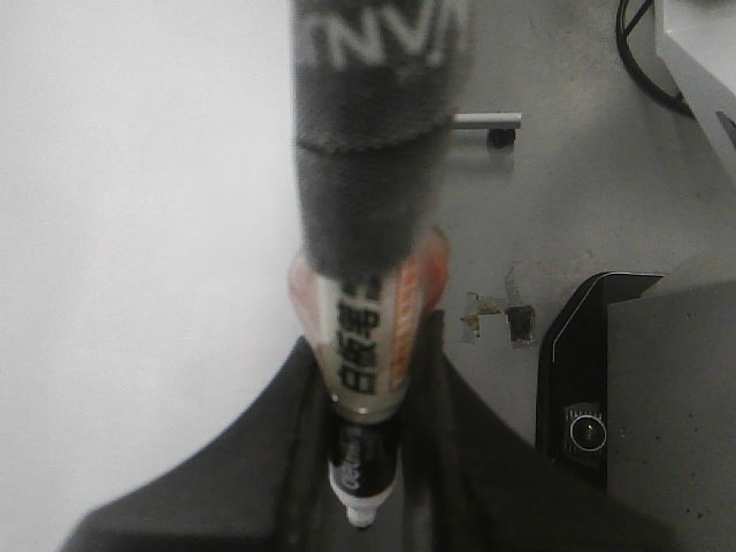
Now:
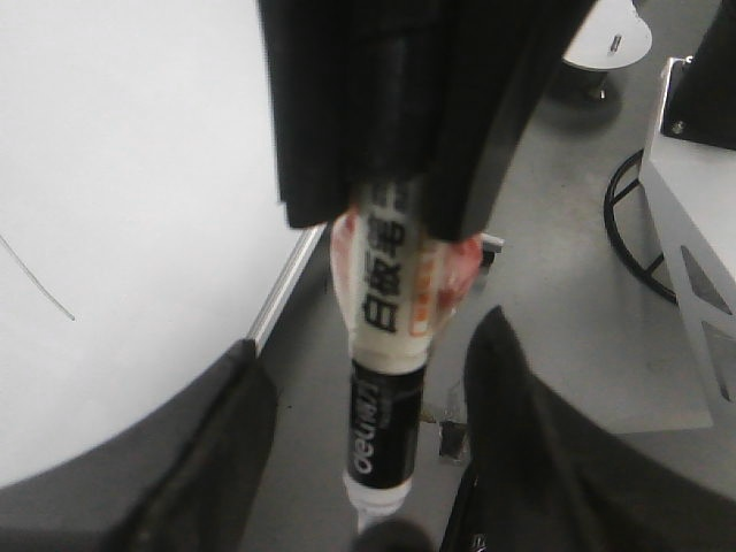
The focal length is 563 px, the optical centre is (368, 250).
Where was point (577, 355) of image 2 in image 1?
[624, 208]
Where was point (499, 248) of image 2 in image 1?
[518, 124]
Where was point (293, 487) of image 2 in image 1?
hidden
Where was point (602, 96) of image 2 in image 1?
out of view
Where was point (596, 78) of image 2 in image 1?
out of view
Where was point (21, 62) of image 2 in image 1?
out of view
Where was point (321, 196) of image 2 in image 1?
moved
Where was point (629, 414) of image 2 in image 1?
[690, 251]
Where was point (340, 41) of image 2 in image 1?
moved
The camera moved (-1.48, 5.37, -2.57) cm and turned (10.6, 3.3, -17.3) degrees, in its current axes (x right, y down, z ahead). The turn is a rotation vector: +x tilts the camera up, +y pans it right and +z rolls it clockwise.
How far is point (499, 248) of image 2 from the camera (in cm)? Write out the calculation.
Same point in image 1: (518, 124)
Lens distortion: small
With the camera's turn undone = (518, 124) rotated by (-10.6, -3.3, 17.3) degrees = (496, 273)
Parallax in y = 273 - 248 = 25 px
Pixels from centre = 273 - 250 = 23 px
Depth = (focal length * move down - pixels from centre * move ahead) / parallax = (563 * 5.37 - 23 * (-2.57)) / 25 = (3023.31 - (-59.11)) / 25 = 3082.42 / 25 = 123.3 cm
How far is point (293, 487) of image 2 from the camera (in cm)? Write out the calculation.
Same point in image 1: hidden, so can't triangulate
Estimated depth ≈ 103.9 cm
